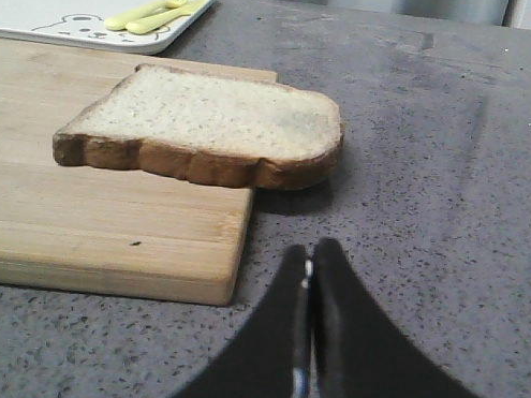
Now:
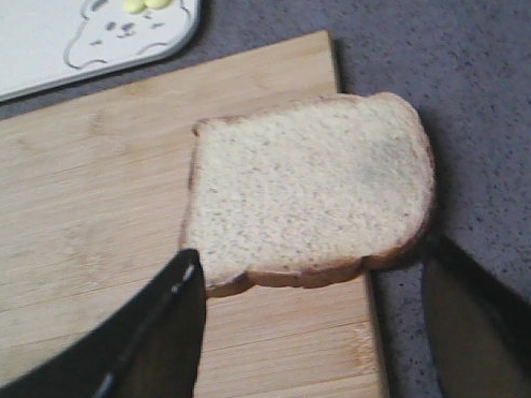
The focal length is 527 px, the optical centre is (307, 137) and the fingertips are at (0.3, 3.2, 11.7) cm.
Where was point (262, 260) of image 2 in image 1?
[162, 137]
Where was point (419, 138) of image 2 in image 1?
[336, 119]
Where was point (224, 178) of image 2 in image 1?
[151, 93]
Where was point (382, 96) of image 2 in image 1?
[313, 93]
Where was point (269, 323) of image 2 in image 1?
[139, 193]
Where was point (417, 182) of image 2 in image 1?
[325, 136]
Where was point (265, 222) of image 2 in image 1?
[176, 121]
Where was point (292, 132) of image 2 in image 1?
[227, 89]
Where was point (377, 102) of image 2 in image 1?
[307, 95]
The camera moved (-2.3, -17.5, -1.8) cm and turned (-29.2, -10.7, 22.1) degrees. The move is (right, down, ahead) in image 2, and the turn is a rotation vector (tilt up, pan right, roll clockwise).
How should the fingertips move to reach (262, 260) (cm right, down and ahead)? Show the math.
Match in image 1: (162, 137)
Lens distortion: small
Without the rotation = (162, 137) rotated by (29.2, 10.7, -22.1) degrees = (210, -101)
Shift in y = -101 − 260 = -361 px
Pixels from centre = -101 − 137 = -238 px
Depth = (focal length × move down − pixels from centre × move ahead) ÷ shift = (527 × (-17.5) − (-238) × (-1.8)) ÷ (-361) = (-9222.5 − 428.4) ÷ (-361) = -9650.9 ÷ (-361) = 26.7 cm
Right of the camera = (x − centre x) × depth ÷ focal length = (262 − 307) × 26.7 ÷ 527 = -2.3 cm
Down from the camera = (y − centre y) × depth ÷ focal length = (260 − 137) × 26.7 ÷ 527 = 6.2 cm
Offset = (right, down, depth) − fingertips = (-2.3, 6.2, 26.7) − (0.3, 3.2, 11.7) = (-2.6, 3.0, 15.0) cm
Between the fingers? no
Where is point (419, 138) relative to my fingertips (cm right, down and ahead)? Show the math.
Match in image 1: (336, 119)
Lens distortion: small
Without the rotation = (336, 119) rotated by (29.2, 10.7, -22.1) degrees = (380, -214)
Shift in y = -214 − 138 = -352 px
Pixels from centre = -214 − 137 = -351 px
Depth = (focal length × move down − pixels from centre × move ahead) ÷ shift = (527 × (-17.5) − (-351) × (-1.8)) ÷ (-352) = (-9222.5 − 631.8) ÷ (-352) = -9854.3 ÷ (-352) = 28.0 cm
Right of the camera = (x − centre x) × depth ÷ focal length = (419 − 307) × 28.0 ÷ 527 = 6.0 cm
Down from the camera = (y − centre y) × depth ÷ focal length = (138 − 137) × 28.0 ÷ 527 = 0.1 cm
Offset = (right, down, depth) − fingertips = (6.0, 0.1, 28.0) − (0.3, 3.2, 11.7) = (5.7, -3.1, 16.3) cm
Between the fingers? no
